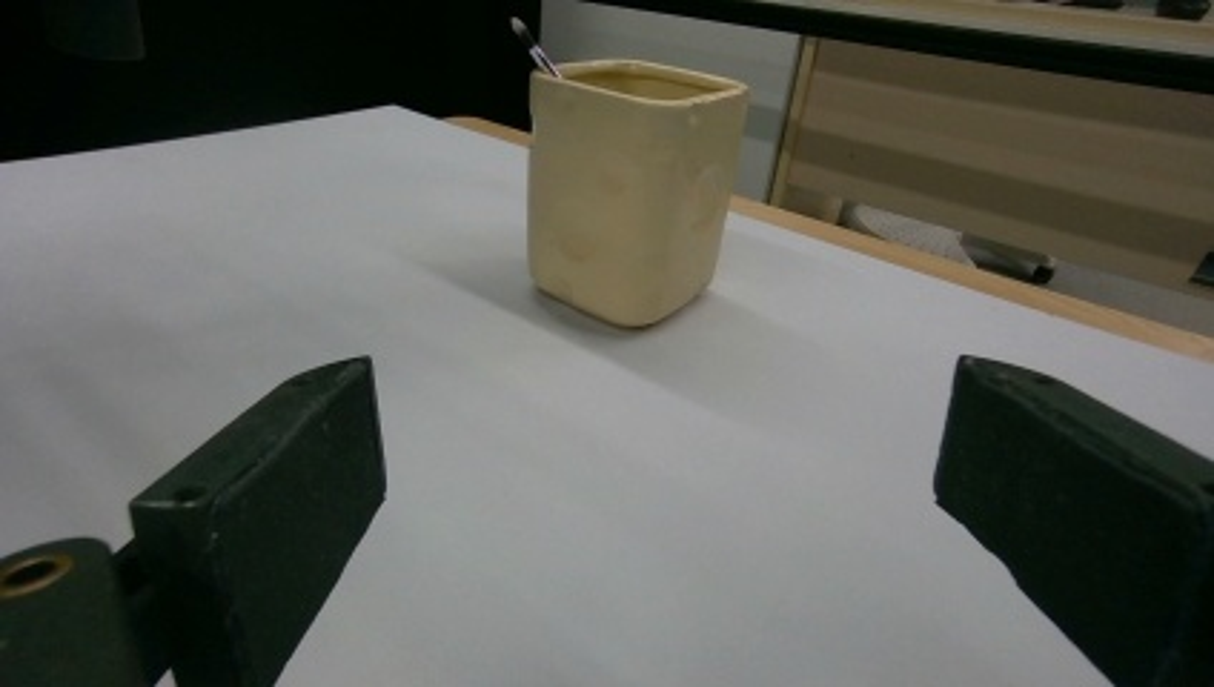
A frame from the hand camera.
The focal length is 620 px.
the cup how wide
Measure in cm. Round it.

Approx. 9 centimeters

